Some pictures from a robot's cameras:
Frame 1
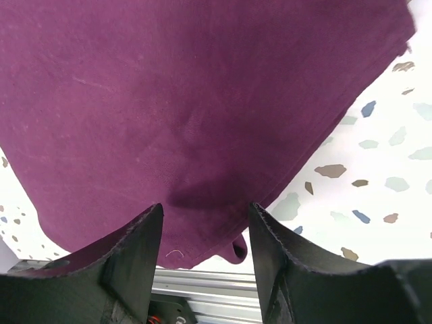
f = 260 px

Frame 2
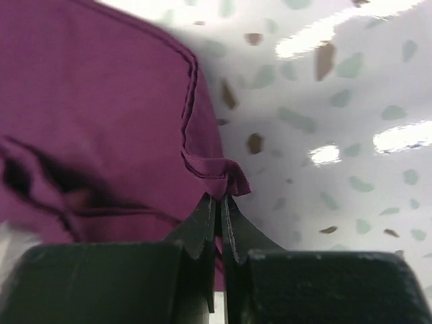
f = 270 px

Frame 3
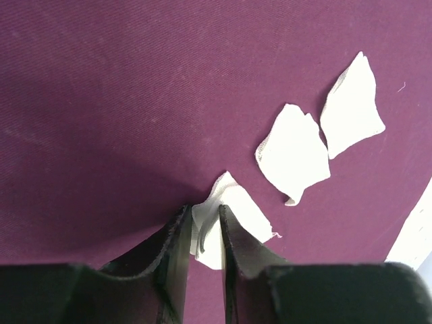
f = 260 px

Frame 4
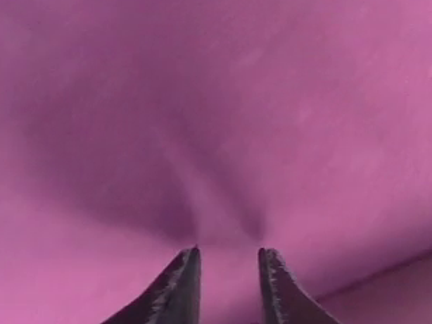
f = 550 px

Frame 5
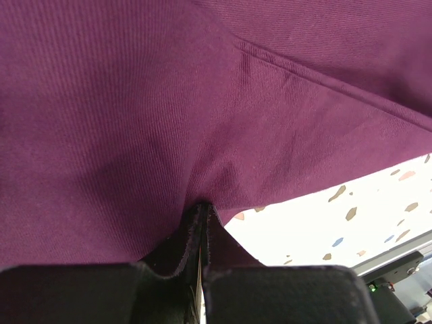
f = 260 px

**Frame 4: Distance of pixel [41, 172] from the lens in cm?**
The depth of pixel [41, 172] is 13.3 centimeters.

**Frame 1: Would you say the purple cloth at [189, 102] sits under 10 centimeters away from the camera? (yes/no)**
No.

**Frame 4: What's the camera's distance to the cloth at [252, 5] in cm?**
The cloth at [252, 5] appears at a camera distance of 10.9 centimeters.

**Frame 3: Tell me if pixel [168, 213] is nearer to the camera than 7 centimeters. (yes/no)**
No.

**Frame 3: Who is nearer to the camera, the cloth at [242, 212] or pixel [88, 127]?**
From the camera's viewpoint, the closer of the cloth at [242, 212] and pixel [88, 127] is pixel [88, 127].

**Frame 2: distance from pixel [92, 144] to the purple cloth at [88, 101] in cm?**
A string stretched from pixel [92, 144] to the purple cloth at [88, 101] would measure 4.7 centimeters.

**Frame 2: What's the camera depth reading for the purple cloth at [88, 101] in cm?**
The depth of the purple cloth at [88, 101] is 26.8 centimeters.

